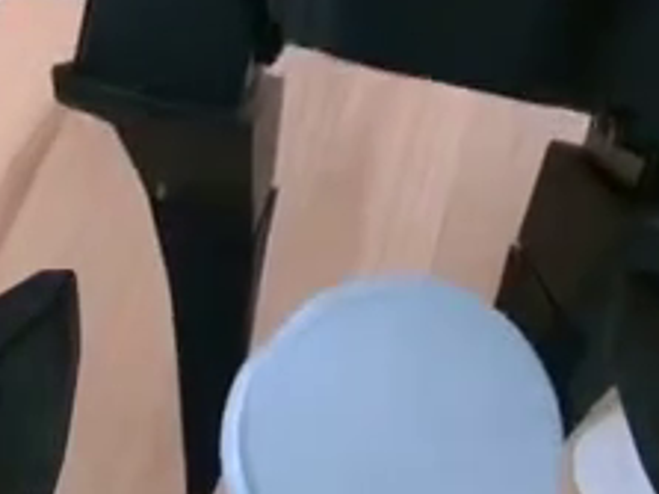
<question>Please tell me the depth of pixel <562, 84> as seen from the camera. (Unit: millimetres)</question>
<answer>81 millimetres</answer>
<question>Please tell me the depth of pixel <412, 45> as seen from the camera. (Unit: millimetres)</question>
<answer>82 millimetres</answer>
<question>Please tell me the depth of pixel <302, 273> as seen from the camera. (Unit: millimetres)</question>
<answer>330 millimetres</answer>
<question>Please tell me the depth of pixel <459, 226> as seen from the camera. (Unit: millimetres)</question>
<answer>347 millimetres</answer>
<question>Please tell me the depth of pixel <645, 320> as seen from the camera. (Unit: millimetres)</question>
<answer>102 millimetres</answer>
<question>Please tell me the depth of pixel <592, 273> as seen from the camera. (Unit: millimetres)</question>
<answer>139 millimetres</answer>
